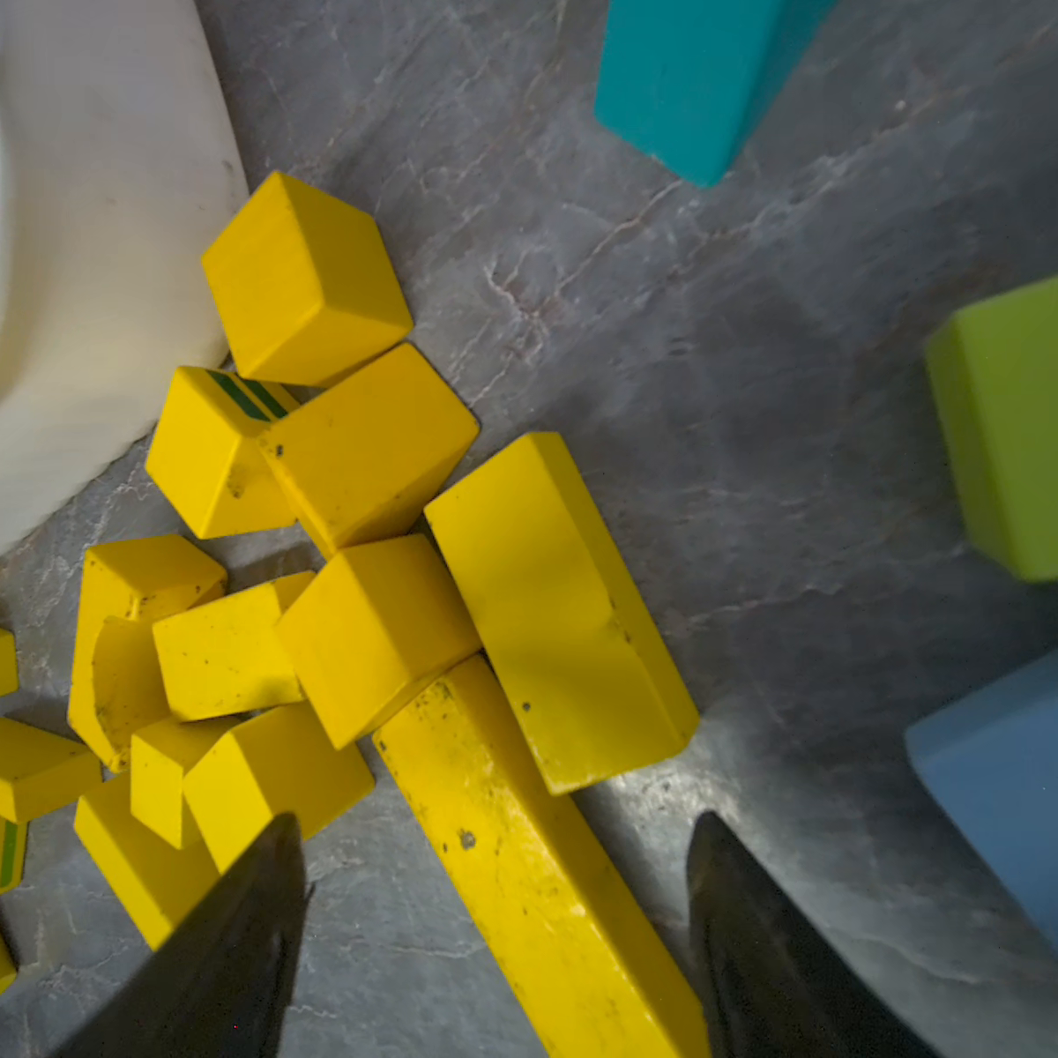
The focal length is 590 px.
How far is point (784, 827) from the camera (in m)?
0.110
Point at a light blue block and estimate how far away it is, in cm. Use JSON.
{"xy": [699, 60], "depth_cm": 9.4}
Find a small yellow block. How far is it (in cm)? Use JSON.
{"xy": [300, 273], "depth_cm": 11.9}
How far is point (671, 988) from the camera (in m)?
0.117
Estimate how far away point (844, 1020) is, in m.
0.061
